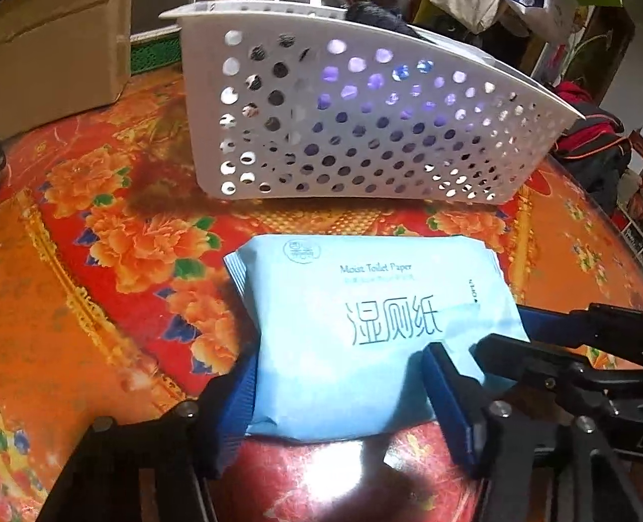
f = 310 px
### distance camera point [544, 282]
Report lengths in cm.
About 20.9 centimetres

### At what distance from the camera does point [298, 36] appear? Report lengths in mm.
About 109 millimetres

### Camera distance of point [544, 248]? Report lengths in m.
About 0.240 metres

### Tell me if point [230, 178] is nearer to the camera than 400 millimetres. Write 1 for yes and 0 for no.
1

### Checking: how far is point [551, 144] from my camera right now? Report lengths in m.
About 0.190 metres

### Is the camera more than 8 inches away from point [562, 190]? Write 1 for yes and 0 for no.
1

